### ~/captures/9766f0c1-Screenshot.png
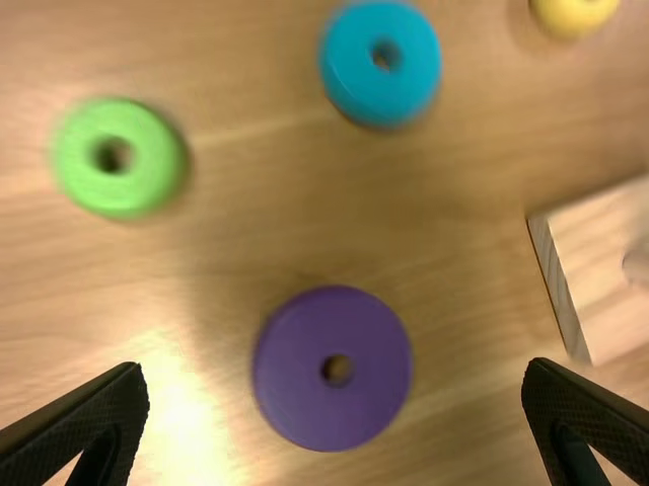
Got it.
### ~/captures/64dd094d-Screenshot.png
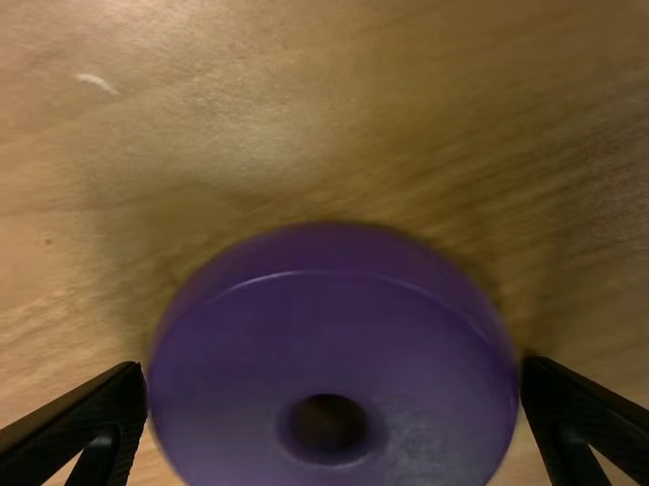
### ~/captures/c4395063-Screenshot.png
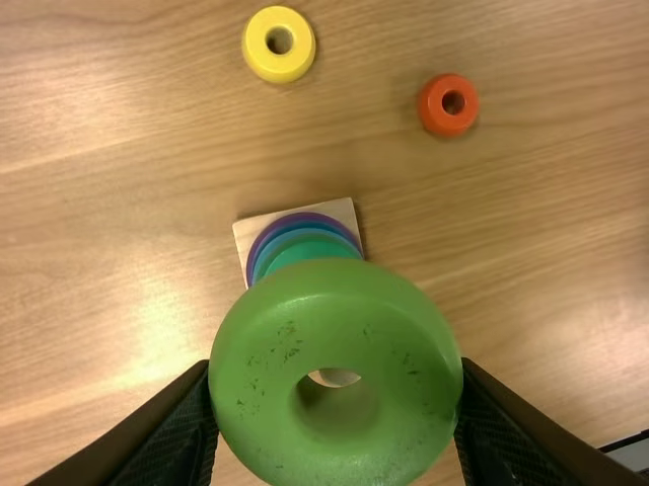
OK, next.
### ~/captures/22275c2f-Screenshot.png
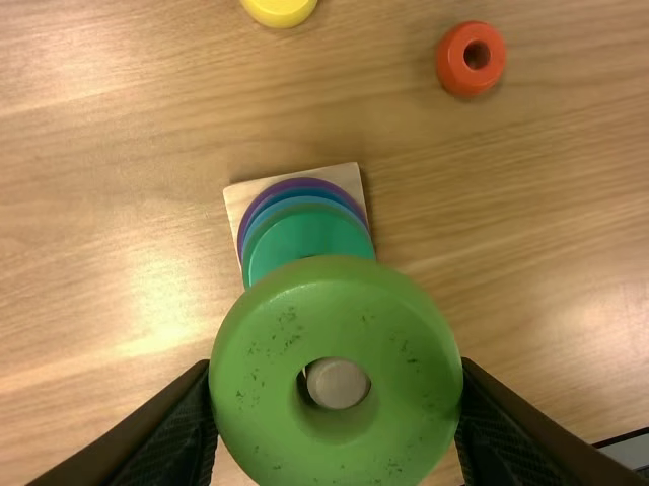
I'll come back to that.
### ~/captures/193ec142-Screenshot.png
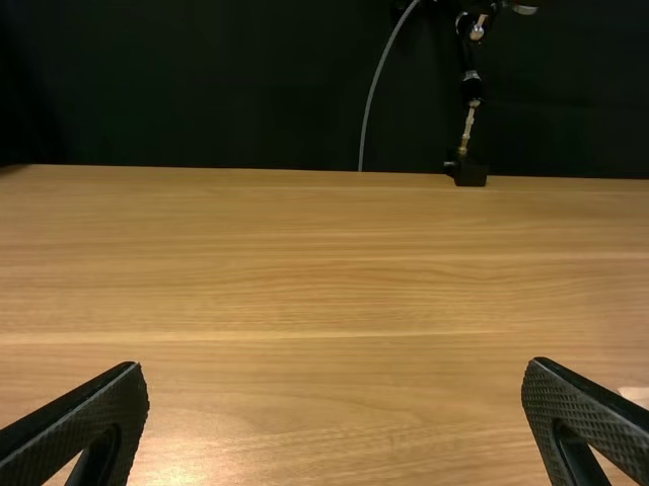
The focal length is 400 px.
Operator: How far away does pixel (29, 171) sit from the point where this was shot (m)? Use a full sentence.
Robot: The camera sees pixel (29, 171) at a depth of 0.54 meters.
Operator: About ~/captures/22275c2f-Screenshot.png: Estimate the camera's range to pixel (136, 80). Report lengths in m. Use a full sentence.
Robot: Pixel (136, 80) appears at a camera distance of 0.24 meters.
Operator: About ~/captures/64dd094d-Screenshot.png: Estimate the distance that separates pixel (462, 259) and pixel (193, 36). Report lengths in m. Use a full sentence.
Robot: A straight line from pixel (462, 259) to pixel (193, 36) would be 0.07 meters long.
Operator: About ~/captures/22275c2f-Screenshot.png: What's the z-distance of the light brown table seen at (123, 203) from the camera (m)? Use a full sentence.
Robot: The depth of the light brown table seen at (123, 203) is 0.25 meters.
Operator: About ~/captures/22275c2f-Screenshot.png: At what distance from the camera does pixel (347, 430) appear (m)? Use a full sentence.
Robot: The distance between the lens and pixel (347, 430) is 0.08 meters.
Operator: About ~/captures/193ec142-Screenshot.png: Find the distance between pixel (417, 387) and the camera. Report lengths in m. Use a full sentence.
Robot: In camera coordinates, pixel (417, 387) has a depth of 0.27 meters.
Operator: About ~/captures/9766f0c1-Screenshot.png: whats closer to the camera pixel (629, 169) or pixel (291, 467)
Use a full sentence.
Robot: Between pixel (629, 169) and pixel (291, 467), the one that comes first in depth is pixel (291, 467).
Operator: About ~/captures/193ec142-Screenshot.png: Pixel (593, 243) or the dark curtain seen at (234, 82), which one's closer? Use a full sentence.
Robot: Between the dark curtain seen at (234, 82) and pixel (593, 243), the one more in the foreground is pixel (593, 243).
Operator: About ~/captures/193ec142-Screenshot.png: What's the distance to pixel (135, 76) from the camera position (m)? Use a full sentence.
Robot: Measured from the camera, pixel (135, 76) is 0.62 meters away.
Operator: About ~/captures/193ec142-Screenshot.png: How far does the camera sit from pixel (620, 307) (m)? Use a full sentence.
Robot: Looking through the camera, pixel (620, 307) is about 0.36 meters away.
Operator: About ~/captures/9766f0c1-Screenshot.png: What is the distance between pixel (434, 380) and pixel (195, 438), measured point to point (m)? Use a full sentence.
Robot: Pixel (195, 438) lies at a distance from pixel (434, 380) of about 0.12 meters.
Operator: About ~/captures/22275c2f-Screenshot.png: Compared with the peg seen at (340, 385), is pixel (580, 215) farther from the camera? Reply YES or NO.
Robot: YES
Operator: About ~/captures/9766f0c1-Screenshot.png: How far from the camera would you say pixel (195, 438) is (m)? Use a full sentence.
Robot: The camera sees pixel (195, 438) at a depth of 0.19 meters.
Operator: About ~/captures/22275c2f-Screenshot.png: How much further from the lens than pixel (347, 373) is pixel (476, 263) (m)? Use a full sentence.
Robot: Seen from the camera, pixel (476, 263) lies further off than pixel (347, 373) by about 0.20 meters.
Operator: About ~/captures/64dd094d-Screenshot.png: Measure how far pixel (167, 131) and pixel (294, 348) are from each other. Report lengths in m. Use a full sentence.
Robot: The Euclidean distance from pixel (167, 131) to pixel (294, 348) measures 0.05 meters.
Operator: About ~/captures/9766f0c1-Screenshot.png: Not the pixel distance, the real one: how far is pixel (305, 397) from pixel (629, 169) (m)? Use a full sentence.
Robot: The actual distance between pixel (305, 397) and pixel (629, 169) is close to 0.24 meters.
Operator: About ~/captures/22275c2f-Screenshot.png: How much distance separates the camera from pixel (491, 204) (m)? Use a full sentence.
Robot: The camera is separated from pixel (491, 204) by 0.28 meters.
